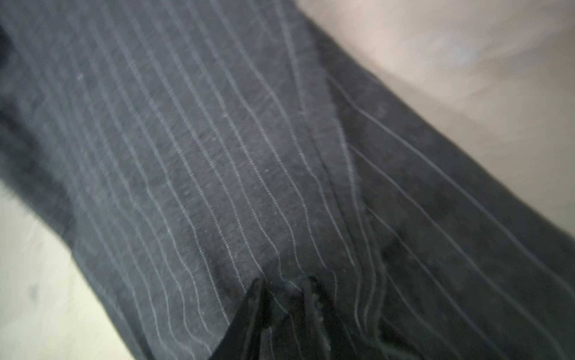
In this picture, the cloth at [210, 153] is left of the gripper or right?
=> Left.
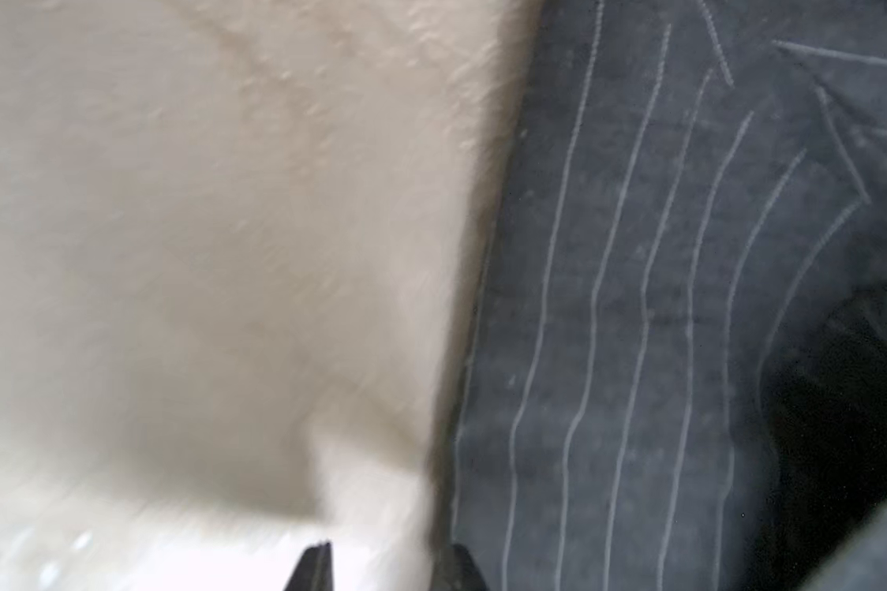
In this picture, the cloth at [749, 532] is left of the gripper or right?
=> Right.
